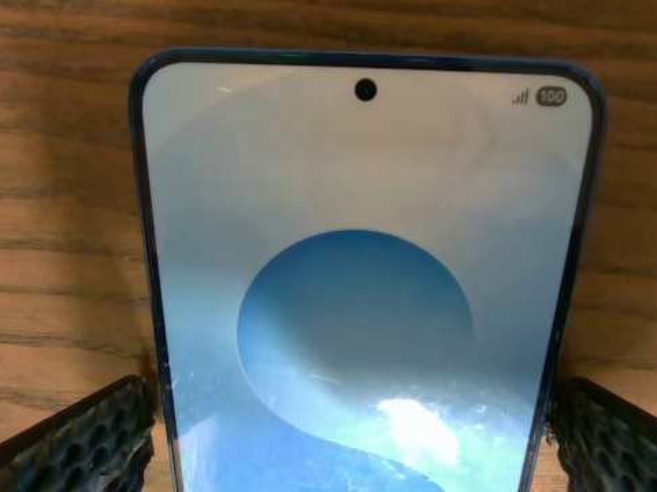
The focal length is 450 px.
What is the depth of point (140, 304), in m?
0.090
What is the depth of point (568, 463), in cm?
8.9
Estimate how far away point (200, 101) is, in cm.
7.0
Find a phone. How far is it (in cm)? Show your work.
Pixel: (366, 182)
Edge pixels: (148, 270), (575, 270)
Apparent span = 575 - 148 = 427 px
Real span ≈ 7.6 cm
Distance = focal length * real span / apparent span = 450 * 7.6 / 427 = 8.0 cm
